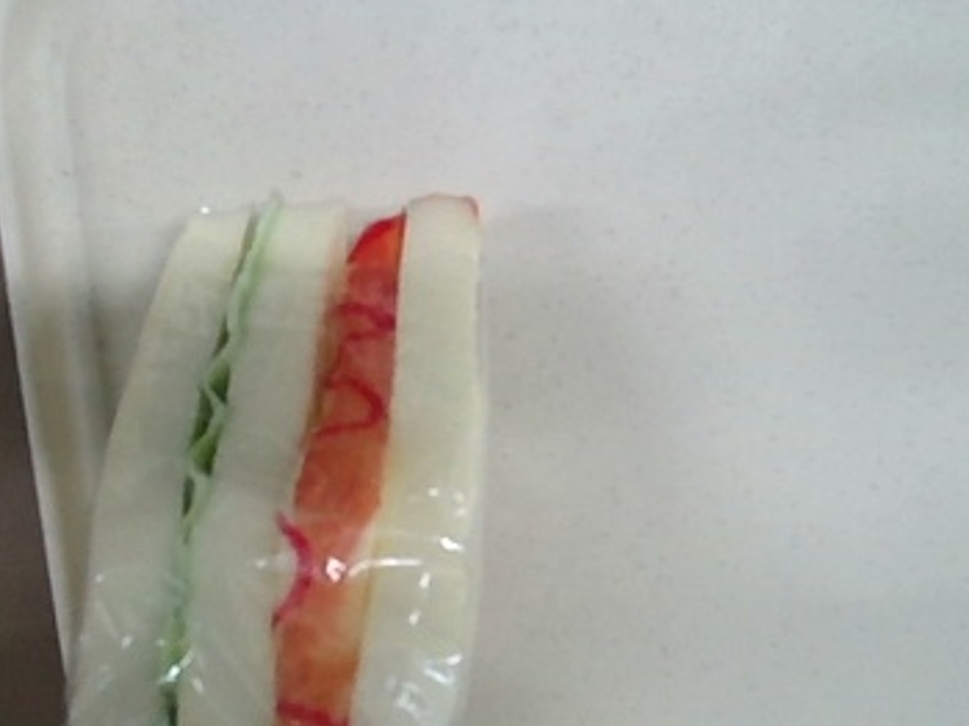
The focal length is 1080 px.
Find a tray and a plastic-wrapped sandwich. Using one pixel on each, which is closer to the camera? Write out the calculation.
Tray: at (856, 120), depth ≈ 18.2 cm
Plastic-wrapped sandwich: at (272, 633), depth ≈ 11.9 cm
Depths: 11.9 < 18.2
Answer: plastic-wrapped sandwich
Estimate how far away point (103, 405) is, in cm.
19.4
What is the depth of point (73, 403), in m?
0.193
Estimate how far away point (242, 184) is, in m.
0.186
